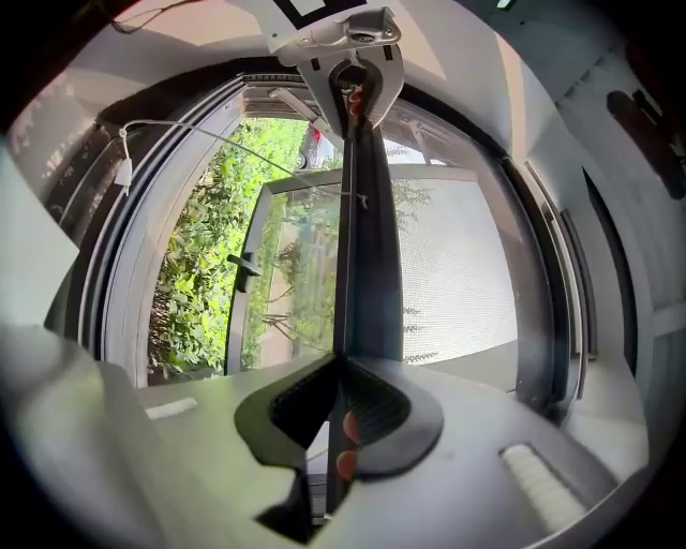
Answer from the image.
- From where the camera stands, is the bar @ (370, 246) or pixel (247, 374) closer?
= pixel (247, 374)
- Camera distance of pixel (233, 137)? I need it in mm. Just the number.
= 391
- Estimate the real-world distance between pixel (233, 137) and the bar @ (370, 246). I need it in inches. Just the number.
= 25.3
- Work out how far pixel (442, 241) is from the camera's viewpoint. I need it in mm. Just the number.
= 395
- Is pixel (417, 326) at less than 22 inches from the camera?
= Yes.
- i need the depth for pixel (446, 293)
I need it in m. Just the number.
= 0.362
